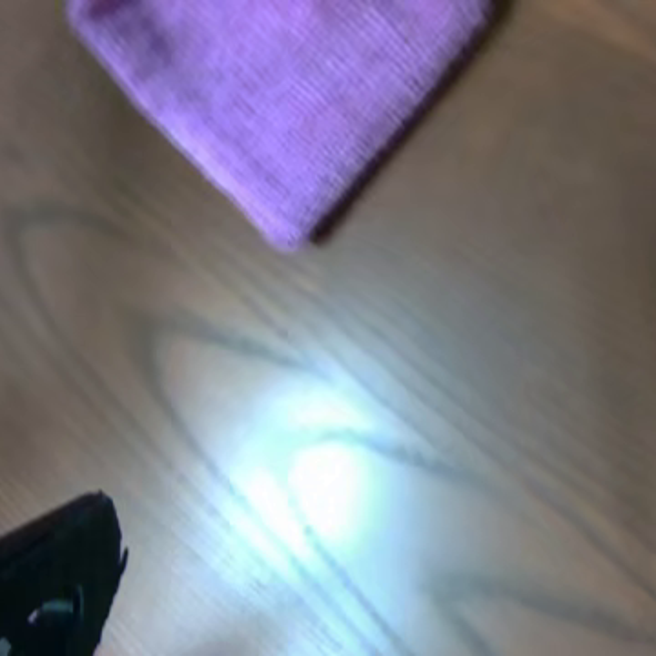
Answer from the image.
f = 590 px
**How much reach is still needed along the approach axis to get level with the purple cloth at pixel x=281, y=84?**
194 mm

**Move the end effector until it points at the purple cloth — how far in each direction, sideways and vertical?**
left 51 mm / up 60 mm

